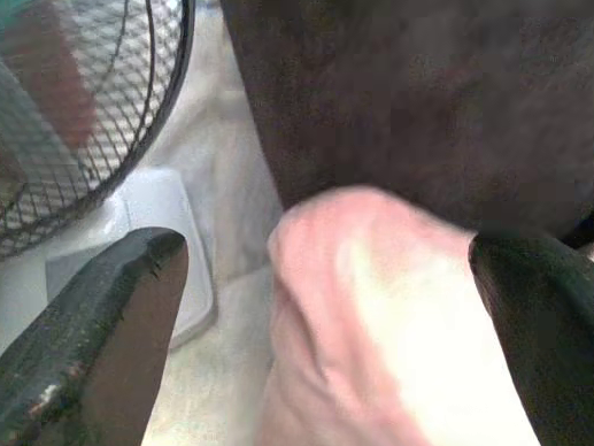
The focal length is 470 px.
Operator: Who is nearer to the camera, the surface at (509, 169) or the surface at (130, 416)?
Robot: The surface at (130, 416).
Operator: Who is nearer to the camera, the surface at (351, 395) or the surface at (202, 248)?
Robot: The surface at (351, 395).
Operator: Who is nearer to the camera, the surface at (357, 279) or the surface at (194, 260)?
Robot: The surface at (357, 279).
